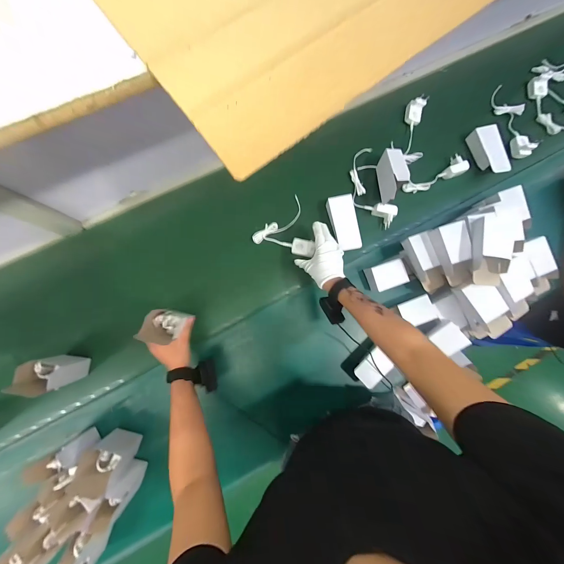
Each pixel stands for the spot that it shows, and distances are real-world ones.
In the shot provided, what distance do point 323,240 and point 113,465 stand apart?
0.643 metres

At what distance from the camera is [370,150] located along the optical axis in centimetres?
70.3

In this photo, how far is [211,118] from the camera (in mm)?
206

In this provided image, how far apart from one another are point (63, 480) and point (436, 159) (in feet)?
3.883

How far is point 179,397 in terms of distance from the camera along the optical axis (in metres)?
0.451

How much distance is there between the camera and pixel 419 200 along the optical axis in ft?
2.280

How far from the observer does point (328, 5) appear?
0.225 m

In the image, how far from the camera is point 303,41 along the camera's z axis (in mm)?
220

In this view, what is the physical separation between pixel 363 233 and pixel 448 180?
0.279 meters

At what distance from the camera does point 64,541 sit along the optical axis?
45.7 centimetres

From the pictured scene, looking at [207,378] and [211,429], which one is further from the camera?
[211,429]

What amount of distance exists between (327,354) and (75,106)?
2.098ft

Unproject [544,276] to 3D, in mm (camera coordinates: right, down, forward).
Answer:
(680, -14, 623)

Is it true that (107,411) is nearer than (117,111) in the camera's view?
No

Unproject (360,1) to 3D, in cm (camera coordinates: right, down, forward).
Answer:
(7.5, -26.7, 22.9)

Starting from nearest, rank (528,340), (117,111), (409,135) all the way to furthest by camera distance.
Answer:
(117,111), (409,135), (528,340)

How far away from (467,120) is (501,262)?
462 millimetres

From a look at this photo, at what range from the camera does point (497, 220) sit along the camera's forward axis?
21.58 inches

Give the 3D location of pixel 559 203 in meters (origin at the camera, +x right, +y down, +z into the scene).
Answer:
(0.853, -0.242, 0.739)

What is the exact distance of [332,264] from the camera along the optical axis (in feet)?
1.760

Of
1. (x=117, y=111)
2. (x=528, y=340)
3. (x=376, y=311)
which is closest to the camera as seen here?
(x=376, y=311)

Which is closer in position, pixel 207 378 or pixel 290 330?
pixel 207 378

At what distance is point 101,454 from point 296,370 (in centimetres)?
45.3
